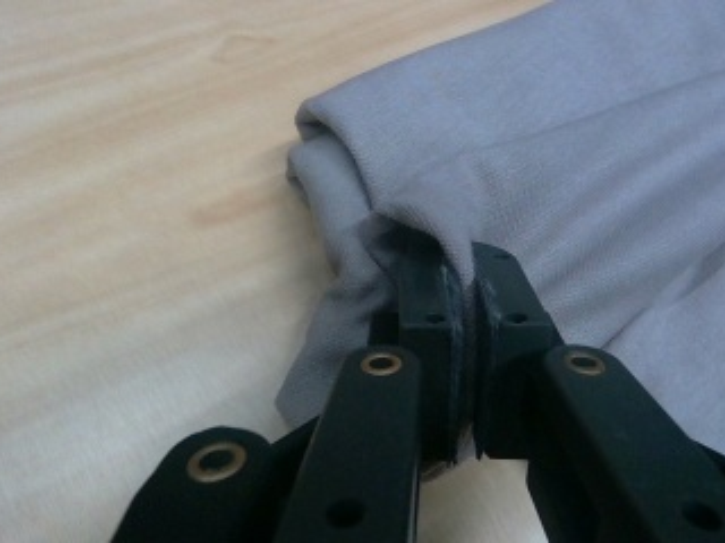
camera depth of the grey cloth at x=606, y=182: 116 millimeters
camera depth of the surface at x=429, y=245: 98 millimeters
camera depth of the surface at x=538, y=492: 74 millimeters
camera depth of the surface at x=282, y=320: 119 millimeters
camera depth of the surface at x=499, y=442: 79 millimeters
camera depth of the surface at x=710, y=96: 149 millimeters
